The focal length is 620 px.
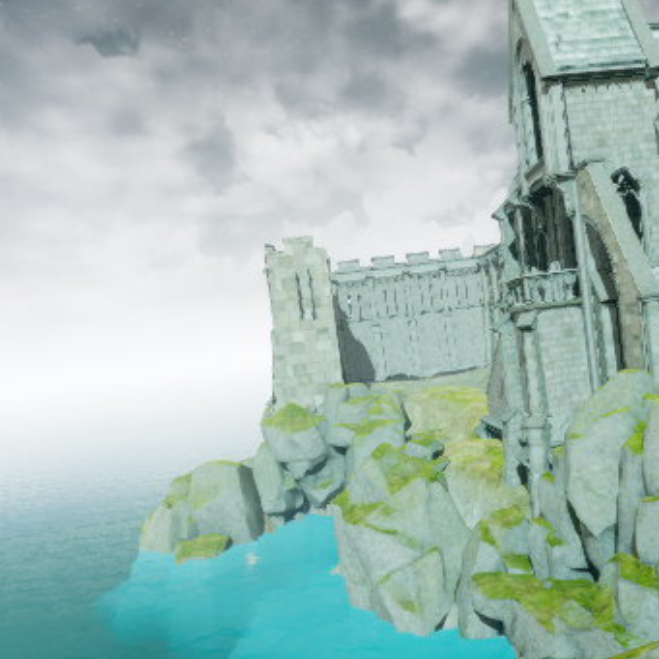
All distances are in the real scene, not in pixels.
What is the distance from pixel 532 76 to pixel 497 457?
1922cm

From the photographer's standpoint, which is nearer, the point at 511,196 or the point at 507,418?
the point at 507,418

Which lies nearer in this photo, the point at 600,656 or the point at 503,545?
the point at 600,656

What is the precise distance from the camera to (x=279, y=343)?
49899mm

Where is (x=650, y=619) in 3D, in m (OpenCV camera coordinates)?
(9.28, 8.38, 16.29)

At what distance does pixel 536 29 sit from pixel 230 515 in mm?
34743

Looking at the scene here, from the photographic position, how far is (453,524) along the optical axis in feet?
93.3

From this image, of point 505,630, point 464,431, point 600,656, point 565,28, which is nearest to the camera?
point 600,656

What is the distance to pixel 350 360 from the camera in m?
62.6

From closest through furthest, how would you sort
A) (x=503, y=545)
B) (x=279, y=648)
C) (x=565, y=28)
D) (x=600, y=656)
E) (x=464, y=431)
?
(x=600, y=656) < (x=503, y=545) < (x=565, y=28) < (x=279, y=648) < (x=464, y=431)

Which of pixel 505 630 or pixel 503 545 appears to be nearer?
pixel 505 630

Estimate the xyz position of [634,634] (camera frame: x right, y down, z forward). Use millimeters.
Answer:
(9028, 9022, 16665)

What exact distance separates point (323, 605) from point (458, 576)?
8.55 meters

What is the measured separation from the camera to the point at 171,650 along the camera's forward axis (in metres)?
37.3

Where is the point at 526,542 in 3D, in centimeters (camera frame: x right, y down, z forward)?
(859, 923, 2531)

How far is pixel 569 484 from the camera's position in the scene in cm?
2147

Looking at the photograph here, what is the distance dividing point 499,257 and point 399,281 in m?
11.6

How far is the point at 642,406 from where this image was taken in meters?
20.5

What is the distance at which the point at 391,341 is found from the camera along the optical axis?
62683mm

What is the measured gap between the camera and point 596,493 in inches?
809

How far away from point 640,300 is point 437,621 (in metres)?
16.0

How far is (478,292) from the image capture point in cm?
6290

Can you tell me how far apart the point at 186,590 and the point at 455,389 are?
2725 centimetres
